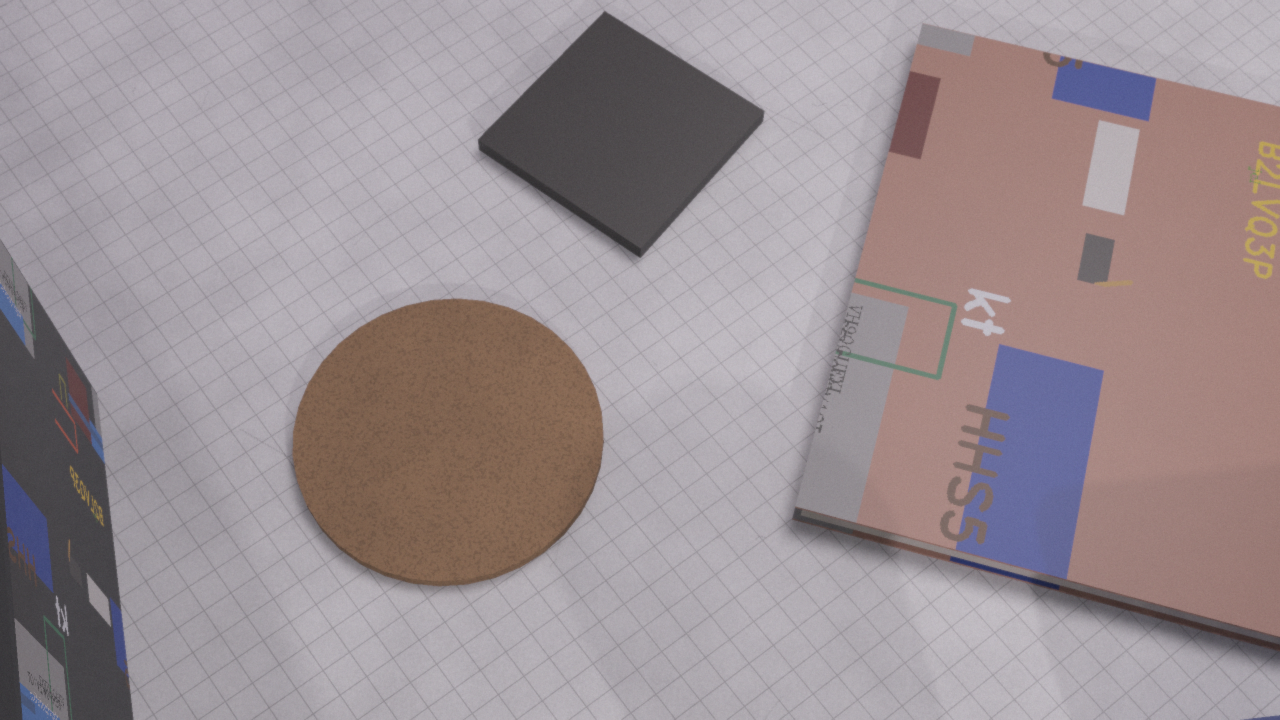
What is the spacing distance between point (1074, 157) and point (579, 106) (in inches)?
5.89

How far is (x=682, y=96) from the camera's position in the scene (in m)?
0.52

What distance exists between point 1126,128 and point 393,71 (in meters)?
0.23

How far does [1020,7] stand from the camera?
0.54m

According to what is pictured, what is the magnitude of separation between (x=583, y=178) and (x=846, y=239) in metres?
0.08

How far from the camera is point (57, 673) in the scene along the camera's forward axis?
1.197ft

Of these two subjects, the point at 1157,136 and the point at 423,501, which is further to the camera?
the point at 1157,136

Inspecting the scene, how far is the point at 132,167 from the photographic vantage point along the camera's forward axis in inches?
19.97

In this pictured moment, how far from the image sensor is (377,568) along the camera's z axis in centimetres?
44.6

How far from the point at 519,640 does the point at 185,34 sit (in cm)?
22.7

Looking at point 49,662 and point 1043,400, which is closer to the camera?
point 49,662

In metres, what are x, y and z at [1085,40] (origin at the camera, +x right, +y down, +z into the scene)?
(0.142, -0.102, 0.534)

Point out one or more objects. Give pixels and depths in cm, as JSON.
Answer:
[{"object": "coaster", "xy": [448, 442], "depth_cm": 46.3}]

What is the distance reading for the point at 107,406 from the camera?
471mm

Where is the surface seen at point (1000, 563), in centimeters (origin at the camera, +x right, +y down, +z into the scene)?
(9.6, 5.4, 44.8)

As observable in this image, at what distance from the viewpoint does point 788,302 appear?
489 millimetres

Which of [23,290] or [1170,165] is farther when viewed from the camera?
[1170,165]

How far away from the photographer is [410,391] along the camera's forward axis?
0.47m
